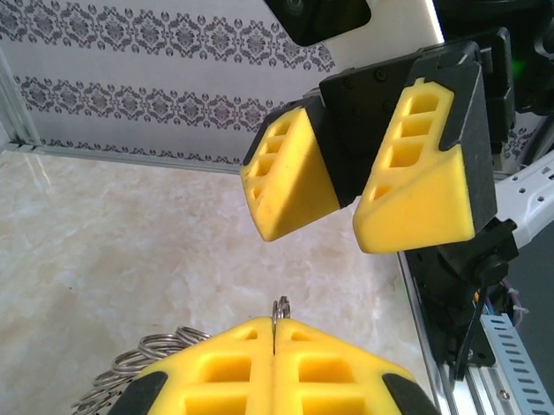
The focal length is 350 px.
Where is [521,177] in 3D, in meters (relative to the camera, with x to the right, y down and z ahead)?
(0.265, -0.033, 0.376)

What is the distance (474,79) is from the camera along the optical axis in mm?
113

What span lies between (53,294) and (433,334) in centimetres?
47.5

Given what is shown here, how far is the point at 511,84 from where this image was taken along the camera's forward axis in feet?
0.460

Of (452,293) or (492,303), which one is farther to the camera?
(492,303)

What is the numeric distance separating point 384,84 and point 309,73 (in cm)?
48.0

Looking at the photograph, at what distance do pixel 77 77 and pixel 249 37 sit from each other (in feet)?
1.092

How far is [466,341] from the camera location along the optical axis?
0.402 metres

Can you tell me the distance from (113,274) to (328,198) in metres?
0.381

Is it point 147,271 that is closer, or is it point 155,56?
point 147,271

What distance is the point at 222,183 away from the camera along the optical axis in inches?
24.35

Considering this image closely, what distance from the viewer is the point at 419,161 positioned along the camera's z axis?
10.6 centimetres

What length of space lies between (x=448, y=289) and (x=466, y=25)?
331 millimetres

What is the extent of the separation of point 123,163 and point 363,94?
1.880 ft

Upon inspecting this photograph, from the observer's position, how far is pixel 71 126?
0.702 m

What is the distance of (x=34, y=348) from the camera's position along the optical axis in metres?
0.376

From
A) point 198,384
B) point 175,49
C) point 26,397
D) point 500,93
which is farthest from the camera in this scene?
point 175,49

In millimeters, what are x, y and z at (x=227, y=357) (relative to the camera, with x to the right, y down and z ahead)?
(-10, 31, 71)

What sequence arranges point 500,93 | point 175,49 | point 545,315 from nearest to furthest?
1. point 500,93
2. point 545,315
3. point 175,49

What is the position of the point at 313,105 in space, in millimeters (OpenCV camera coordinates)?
(18, -50, 169)

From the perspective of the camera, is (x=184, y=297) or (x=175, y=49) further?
(x=175, y=49)

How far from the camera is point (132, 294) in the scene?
1.434 feet

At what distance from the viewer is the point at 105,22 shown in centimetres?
56.7
